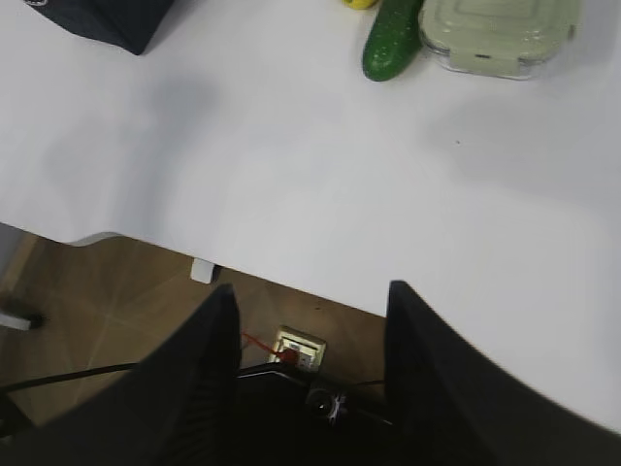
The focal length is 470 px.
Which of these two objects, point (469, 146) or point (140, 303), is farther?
point (140, 303)

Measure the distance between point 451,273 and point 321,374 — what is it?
75.5cm

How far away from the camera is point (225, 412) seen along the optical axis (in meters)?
0.10

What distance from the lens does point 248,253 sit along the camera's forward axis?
408 millimetres

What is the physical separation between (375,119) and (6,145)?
1.369 feet

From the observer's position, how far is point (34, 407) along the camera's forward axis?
1306 mm

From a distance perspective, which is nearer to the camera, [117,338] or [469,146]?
[469,146]

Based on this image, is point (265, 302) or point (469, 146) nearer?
point (469, 146)

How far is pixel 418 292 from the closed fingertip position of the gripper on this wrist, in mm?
250

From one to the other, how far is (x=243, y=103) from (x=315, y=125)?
3.15 inches

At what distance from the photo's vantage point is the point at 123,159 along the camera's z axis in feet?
1.57

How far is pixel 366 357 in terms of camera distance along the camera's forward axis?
102.4 centimetres

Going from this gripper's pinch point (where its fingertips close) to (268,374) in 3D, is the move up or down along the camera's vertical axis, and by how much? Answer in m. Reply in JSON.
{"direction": "down", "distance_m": 0.309}

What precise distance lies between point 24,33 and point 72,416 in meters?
0.65

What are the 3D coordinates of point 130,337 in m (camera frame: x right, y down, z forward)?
(-0.479, 0.321, 1.259)

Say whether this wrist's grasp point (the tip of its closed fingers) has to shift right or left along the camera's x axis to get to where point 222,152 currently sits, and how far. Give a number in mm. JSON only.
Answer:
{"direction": "left", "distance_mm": 83}

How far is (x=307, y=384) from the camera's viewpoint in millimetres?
986

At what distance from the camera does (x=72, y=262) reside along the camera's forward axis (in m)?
1.39

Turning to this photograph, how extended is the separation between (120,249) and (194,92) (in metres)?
0.98

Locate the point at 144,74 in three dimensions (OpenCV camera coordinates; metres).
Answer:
(-0.176, -0.147, 0.501)

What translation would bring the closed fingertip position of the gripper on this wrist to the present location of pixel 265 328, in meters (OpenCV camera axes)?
(-0.109, 0.238, 0.985)

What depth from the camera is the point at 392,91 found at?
15.95 inches

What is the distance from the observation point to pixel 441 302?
34.8 cm

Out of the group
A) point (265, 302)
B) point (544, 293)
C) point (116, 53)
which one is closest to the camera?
point (544, 293)

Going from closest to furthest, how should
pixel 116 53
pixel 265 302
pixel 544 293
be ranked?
pixel 544 293 → pixel 116 53 → pixel 265 302

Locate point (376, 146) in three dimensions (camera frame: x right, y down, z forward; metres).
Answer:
(0.054, -0.058, 0.397)
